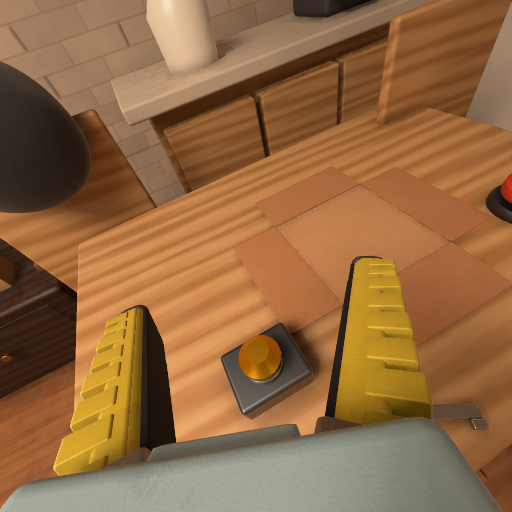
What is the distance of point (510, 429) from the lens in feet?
0.90

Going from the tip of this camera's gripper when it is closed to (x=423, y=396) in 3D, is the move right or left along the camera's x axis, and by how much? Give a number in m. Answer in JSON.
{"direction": "right", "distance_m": 0.039}

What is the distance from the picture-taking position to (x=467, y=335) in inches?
13.37

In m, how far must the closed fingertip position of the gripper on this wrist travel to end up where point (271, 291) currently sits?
0.30

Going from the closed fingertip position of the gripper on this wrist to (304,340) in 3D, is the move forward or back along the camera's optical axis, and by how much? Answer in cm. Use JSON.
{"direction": "forward", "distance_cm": 24.2}

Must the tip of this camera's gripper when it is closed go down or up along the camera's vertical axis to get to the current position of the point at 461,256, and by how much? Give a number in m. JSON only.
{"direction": "up", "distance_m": 0.025}

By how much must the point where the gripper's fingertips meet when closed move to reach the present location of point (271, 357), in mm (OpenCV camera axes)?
(20, 90, 153)

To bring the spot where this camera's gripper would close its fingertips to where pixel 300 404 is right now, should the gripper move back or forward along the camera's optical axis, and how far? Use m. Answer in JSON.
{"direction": "forward", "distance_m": 0.191}

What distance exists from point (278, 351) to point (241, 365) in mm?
47

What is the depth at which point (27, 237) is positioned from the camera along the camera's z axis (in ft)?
2.25

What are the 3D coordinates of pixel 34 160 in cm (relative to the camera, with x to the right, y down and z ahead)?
(-42.5, -18.3, 48.8)

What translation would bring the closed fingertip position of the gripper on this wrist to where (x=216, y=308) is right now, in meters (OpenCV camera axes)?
(-0.067, 0.066, 0.309)

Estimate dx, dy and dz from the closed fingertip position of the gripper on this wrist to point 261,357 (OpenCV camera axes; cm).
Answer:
(0.9, 8.9, 15.0)

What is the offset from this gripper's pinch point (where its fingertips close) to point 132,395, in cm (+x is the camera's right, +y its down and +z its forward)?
(-3.5, 1.6, -6.1)

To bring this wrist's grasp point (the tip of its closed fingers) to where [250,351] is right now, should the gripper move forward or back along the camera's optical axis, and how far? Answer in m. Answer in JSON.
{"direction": "forward", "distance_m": 0.157}

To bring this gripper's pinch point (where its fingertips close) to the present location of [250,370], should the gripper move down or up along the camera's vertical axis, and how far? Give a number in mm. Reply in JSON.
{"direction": "down", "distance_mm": 105}

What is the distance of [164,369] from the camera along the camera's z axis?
117mm

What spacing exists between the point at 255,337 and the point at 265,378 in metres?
0.05

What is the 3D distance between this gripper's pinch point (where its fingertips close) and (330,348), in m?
0.27

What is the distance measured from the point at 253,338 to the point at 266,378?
0.157 ft
